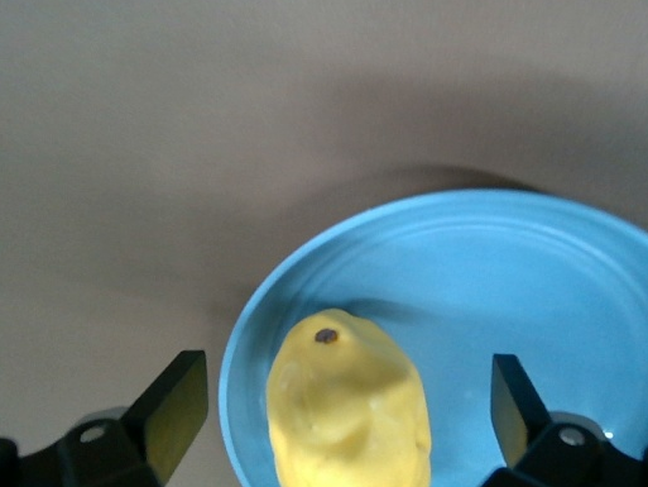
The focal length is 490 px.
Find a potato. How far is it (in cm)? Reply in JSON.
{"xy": [350, 402], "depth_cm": 14.8}
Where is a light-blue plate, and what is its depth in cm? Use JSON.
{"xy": [585, 299], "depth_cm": 18.6}
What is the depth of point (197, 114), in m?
0.183
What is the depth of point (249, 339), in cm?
18.9
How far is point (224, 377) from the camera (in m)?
0.192
